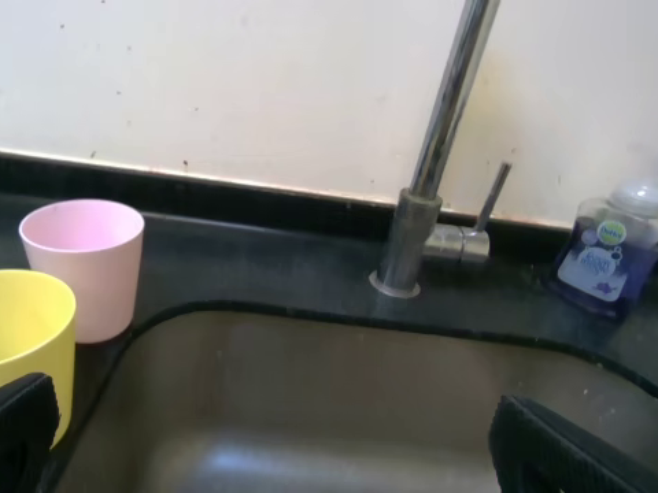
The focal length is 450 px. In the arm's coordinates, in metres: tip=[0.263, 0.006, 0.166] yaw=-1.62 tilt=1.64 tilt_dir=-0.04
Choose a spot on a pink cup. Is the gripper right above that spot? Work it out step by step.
Pink cup: at (87, 260)
Going straight down, the gripper lands: below the picture
Gap right in the picture: about -0.113 m
Gap up in the picture: about 0.141 m
Picture right, in the arm's axes = (cos(yaw), sin(yaw)) = (cos(-1.62), sin(-1.62)) = (-0.049, -0.999)
Picture up, in the arm's axes = (-sin(yaw), cos(yaw)) = (0.999, -0.049)
Move = gap right * picture right + gap up * picture up = -0.113 * (-0.049, -0.999) + 0.141 * (0.999, -0.049) = (0.146, 0.106) m
New position = tip + move = (0.263, 0.006) + (0.146, 0.106) = (0.409, 0.112) m
Length of the move = sqrt(0.146^2 + 0.106^2) = 0.180 m
Lined up (within 0.02 m)? 0.180 >= 0.02, so no
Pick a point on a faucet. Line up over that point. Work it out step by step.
Faucet: at (439, 151)
Going straight down, the gripper lands: below the picture
Gap right in the picture: about 0.105 m
Gap up in the picture: about 0.263 m
Picture right, in the arm's axes = (cos(yaw), sin(yaw)) = (cos(-1.62), sin(-1.62)) = (-0.049, -0.999)
Picture up, in the arm's axes = (-sin(yaw), cos(yaw)) = (0.999, -0.049)
Move = gap right * picture right + gap up * picture up = 0.105 * (-0.049, -0.999) + 0.263 * (0.999, -0.049) = (0.258, -0.118) m
New position = tip + move = (0.263, 0.006) + (0.258, -0.118) = (0.521, -0.112) m
Length of the move = sqrt(0.258^2 + (-0.118)^2) = 0.284 m
Lined up before the move (within 0.02 m)? 0.284 >= 0.02, so no
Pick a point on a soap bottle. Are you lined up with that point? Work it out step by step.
Soap bottle: at (612, 247)
Going straight down, the gripper lands: below the picture
Gap right in the picture: about 0.267 m
Gap up in the picture: about 0.266 m
Picture right, in the arm's axes = (cos(yaw), sin(yaw)) = (cos(-1.62), sin(-1.62)) = (-0.049, -0.999)
Picture up, in the arm's axes = (-sin(yaw), cos(yaw)) = (0.999, -0.049)
Move = gap right * picture right + gap up * picture up = 0.267 * (-0.049, -0.999) + 0.266 * (0.999, -0.049) = (0.253, -0.280) m
New position = tip + move = (0.263, 0.006) + (0.253, -0.280) = (0.516, -0.274) m
Length of the move = sqrt(0.253^2 + (-0.280)^2) = 0.377 m
Lined up (within 0.02 m)? 0.377 >= 0.02, so no
